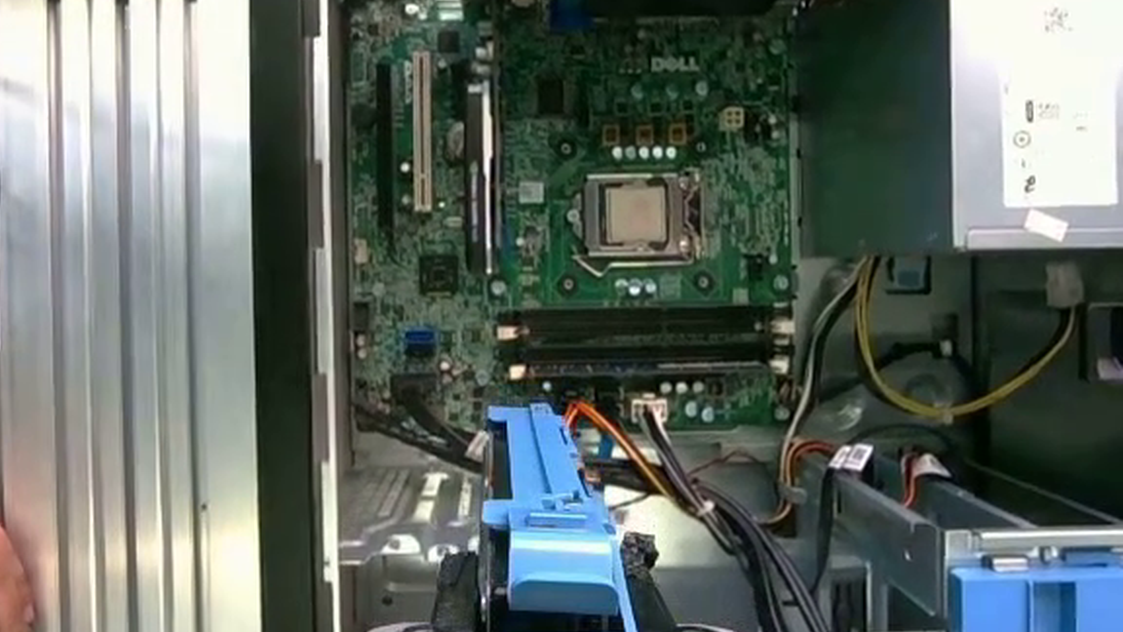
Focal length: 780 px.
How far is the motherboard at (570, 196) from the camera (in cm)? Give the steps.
Physical size: about 20.2 cm
Opposite edges: (567, 400), (574, 32)
Apparent size = sqrt((574 - 567)^2 + (400 - 32)^2) = 368 px
Distance = focal length * physical size / apparent size = 780 * 20.2 / 368 = 42.8 cm
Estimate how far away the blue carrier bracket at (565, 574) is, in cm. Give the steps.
Physical size: about 2.0 cm
Opposite edges: (507, 580), (622, 569)
Apparent size = sqrt((622 - 507)^2 + (580 - 569)^2) = 116 px
Distance = focal length * physical size / apparent size = 780 * 2.0 / 116 = 13.4 cm
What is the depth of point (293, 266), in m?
0.272
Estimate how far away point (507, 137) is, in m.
0.428
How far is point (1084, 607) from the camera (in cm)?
27.5
